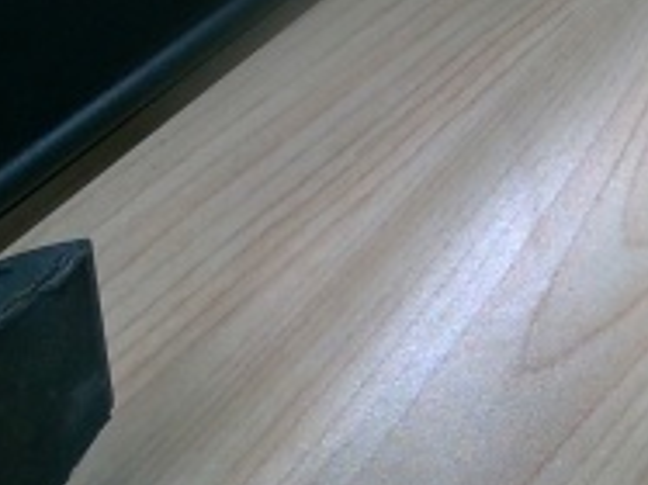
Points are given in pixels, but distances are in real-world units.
> Measure the spot at (x=143, y=112) to the spot at (x=362, y=109), straight line.
Roughly 2.3 inches.
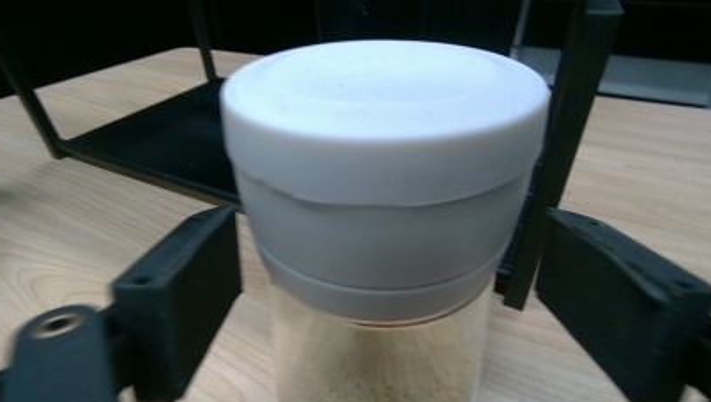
> Measure the spot at (x=161, y=202) to the spot at (x=478, y=34), straight line.
Roughly 69.1 inches.
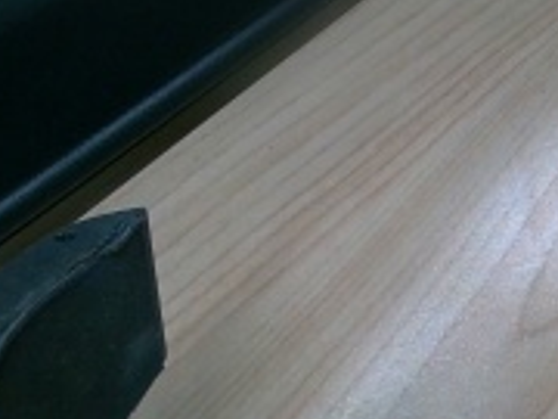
> Measure the spot at (x=75, y=395) to the spot at (x=398, y=13), straight line.
Roughly 6.6 inches.
